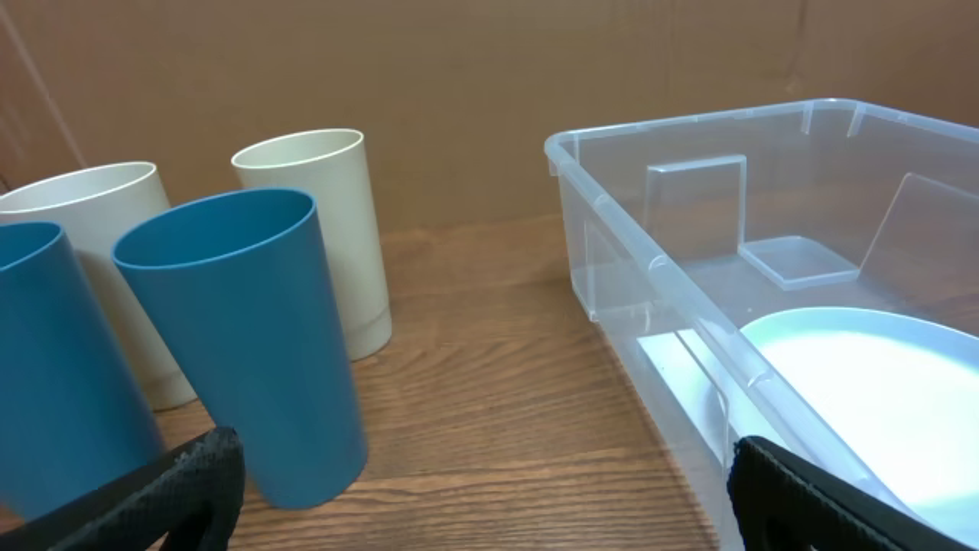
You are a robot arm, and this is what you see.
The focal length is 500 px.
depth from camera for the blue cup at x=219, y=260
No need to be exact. 20 cm
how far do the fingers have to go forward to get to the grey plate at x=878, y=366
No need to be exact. 18 cm
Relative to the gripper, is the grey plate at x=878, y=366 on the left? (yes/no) no
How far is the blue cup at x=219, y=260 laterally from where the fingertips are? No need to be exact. 11 cm left
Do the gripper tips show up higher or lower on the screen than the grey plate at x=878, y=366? lower
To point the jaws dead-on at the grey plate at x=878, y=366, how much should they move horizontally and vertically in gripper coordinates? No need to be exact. 24 cm right, 11 cm down
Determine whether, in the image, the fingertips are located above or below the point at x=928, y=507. above
